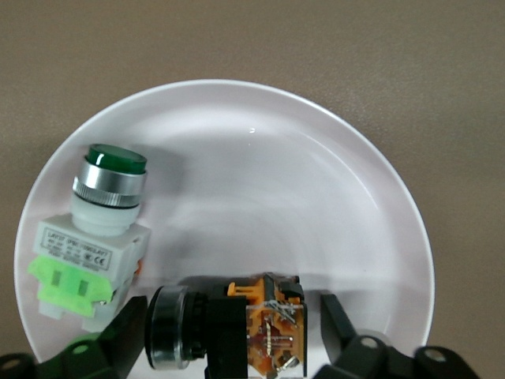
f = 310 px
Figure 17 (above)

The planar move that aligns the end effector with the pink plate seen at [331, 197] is 5 centimeters right and 6 centimeters up.
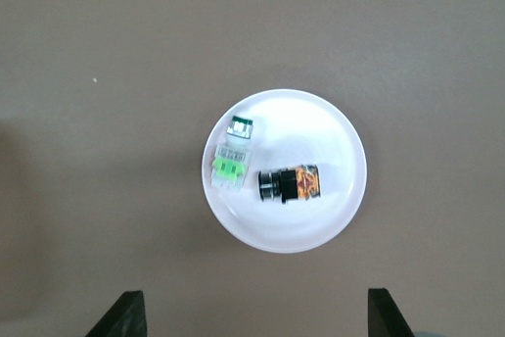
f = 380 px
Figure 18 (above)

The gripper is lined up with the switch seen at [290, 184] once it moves 2 centimeters right and 0 centimeters up.
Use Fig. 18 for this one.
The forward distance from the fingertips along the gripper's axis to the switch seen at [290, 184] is 25 centimeters.
